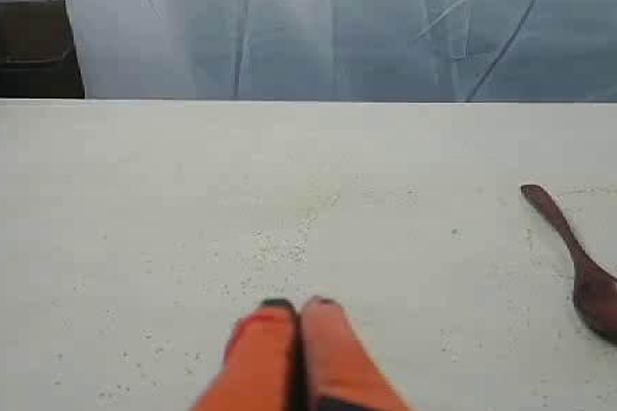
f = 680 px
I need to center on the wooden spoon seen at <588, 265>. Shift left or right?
right
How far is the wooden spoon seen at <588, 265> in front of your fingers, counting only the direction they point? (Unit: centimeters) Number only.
28.4
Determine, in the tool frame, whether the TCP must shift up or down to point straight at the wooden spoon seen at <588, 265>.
down
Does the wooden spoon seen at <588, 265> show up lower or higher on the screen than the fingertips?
higher
